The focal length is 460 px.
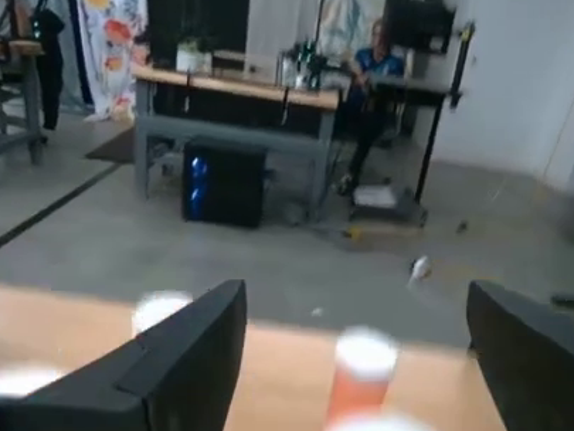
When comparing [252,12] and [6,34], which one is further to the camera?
[252,12]

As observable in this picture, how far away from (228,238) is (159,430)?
2.42m

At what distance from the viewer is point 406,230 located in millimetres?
2871

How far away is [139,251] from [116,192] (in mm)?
839

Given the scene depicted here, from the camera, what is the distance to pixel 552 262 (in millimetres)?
2664

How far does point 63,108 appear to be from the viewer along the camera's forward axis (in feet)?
15.36

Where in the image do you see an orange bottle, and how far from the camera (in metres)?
(366, 376), 0.184 metres

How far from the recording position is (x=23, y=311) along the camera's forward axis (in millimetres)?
280

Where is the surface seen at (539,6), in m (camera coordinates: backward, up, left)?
(-4.133, 1.925, -2.323)

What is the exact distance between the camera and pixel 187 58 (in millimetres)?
2902

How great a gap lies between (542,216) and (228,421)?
3839 millimetres

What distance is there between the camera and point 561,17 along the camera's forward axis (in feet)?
13.52

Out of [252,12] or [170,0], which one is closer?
[170,0]

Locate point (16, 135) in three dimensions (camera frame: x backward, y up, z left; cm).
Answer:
(-324.4, 53.5, 181.1)

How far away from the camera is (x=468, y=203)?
11.707 feet

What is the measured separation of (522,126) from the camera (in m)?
4.50

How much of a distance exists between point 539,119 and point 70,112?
4607mm

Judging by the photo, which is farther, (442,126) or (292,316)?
(442,126)
